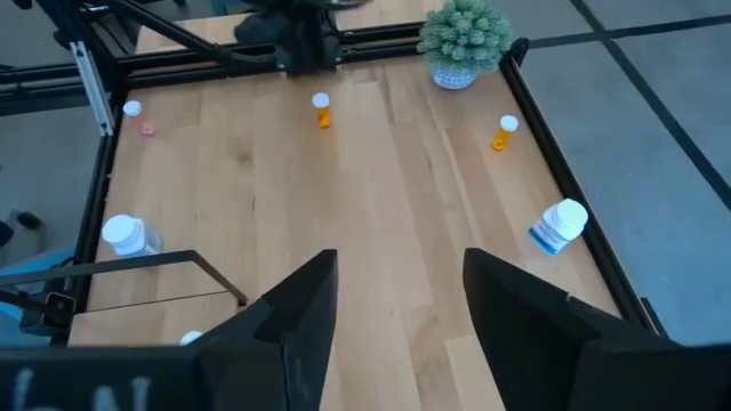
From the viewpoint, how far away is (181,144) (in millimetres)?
633

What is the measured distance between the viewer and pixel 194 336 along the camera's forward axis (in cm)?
38.1

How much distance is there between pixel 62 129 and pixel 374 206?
178.4 centimetres

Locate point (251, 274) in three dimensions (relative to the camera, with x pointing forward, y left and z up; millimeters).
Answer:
(524, 158, -101)

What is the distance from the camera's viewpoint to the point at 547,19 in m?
1.968

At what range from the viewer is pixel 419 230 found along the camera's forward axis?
554 millimetres

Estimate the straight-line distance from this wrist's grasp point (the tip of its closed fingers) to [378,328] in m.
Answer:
0.405

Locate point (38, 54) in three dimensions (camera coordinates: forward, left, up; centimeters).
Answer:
(186.7, 165.4, 75.5)

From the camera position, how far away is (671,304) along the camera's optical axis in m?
1.262

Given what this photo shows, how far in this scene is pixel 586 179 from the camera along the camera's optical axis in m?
1.494

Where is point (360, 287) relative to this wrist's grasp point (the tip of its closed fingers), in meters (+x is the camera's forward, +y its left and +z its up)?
(0.405, 0.016, -0.098)

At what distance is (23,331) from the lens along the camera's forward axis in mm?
444

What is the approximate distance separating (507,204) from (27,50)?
2.467m

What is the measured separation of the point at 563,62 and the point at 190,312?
199.7 centimetres

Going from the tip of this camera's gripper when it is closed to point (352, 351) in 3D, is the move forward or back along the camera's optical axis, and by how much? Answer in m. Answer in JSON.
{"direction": "forward", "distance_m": 0.364}

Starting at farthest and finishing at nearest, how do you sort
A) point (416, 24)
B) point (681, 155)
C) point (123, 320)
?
1. point (681, 155)
2. point (416, 24)
3. point (123, 320)

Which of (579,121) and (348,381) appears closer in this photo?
(348,381)

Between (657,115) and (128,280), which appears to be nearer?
(128,280)

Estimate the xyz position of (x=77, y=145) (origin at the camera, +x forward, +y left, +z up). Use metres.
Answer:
(1.610, 1.257, 0.252)

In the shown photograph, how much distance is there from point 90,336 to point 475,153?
1.954ft

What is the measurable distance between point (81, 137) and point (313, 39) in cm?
151.6

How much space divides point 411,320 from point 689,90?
2.024 meters

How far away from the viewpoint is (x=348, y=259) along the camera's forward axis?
53.3cm

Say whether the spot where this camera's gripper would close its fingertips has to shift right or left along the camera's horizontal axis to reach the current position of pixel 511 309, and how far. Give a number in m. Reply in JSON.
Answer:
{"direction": "right", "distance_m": 0.020}

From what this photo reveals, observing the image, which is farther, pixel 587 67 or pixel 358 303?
pixel 587 67

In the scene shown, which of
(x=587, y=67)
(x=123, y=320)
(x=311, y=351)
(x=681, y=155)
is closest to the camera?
(x=311, y=351)

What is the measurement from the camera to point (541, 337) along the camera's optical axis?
6.7 centimetres
